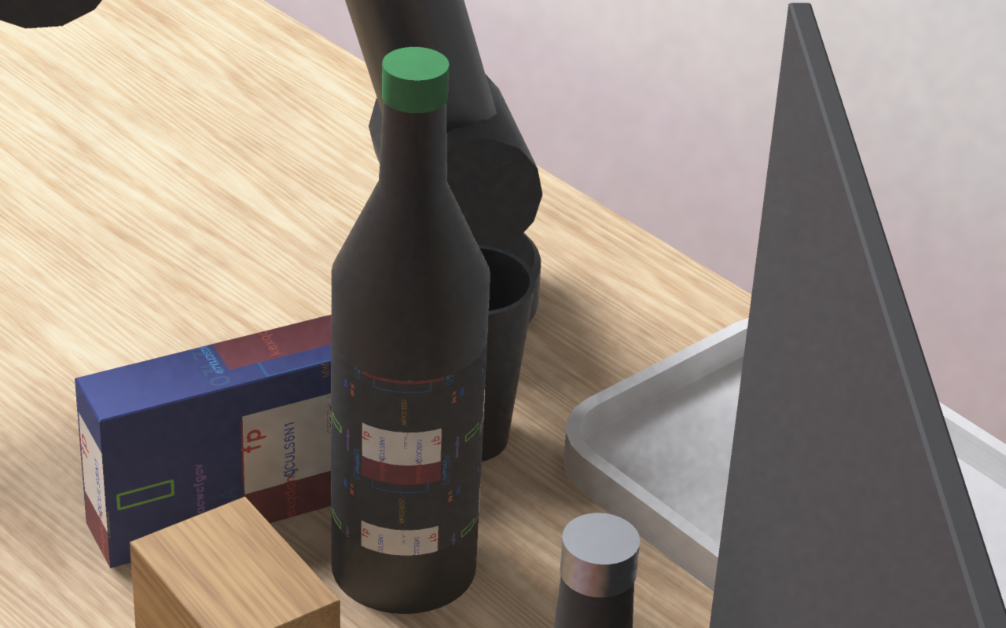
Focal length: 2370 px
How long would a straight line from the spot at pixel (523, 64) to the bottle at (408, 364) be? Roughly is fine. Say it as you would aloud.
two feet

How far is the bottle at (408, 364) from me, looking through this camera? Roughly is fine. Say it as you would aloud.
four feet

What depth does the camera see the box at (207, 434) at? Roughly is fine. Say it as you would aloud.
four feet

In this photo, does the spot at pixel (500, 456) lie less than 3 feet from the point the shot was taken from?
no

What is the distance between the camera and the spot at pixel (952, 183)? Roughly is fine. Say it as you would aloud.
five feet

Is it the case that the spot at pixel (954, 617) lies farther from the camera than the spot at pixel (684, 611)?
no

Quick one: the spot at pixel (284, 480) nearer the lens than the spot at pixel (523, 64)?
yes

